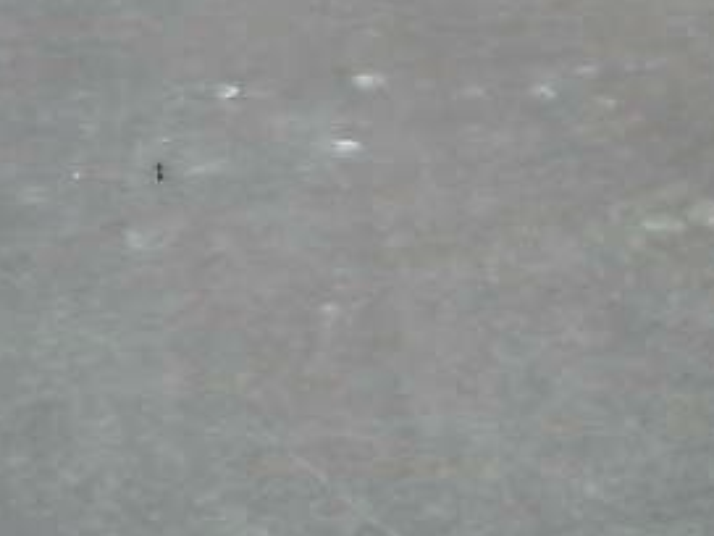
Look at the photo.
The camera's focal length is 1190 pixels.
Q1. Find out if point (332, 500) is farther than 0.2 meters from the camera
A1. Yes

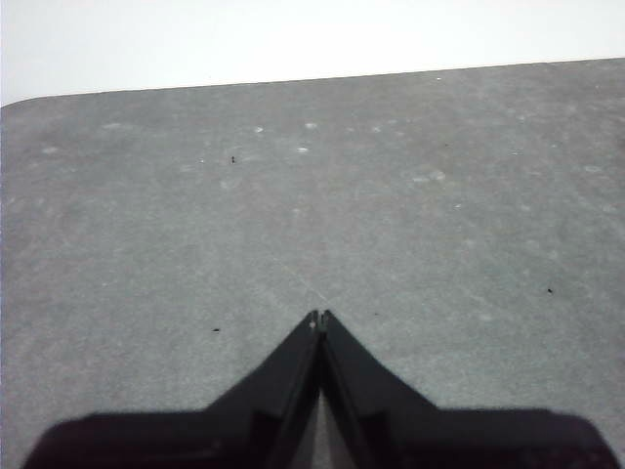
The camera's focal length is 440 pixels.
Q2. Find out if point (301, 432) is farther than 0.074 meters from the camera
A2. Yes

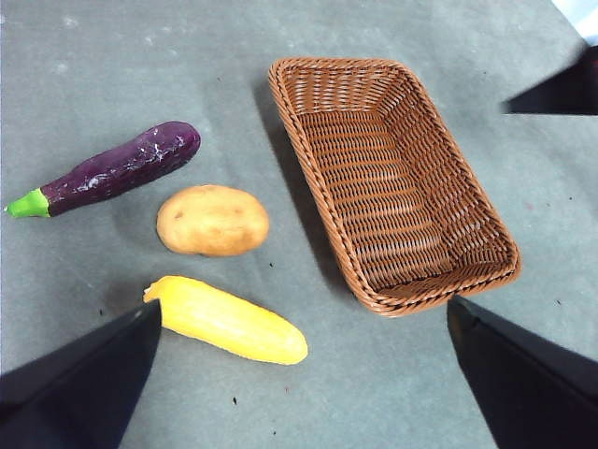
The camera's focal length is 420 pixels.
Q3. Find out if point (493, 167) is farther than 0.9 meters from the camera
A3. No

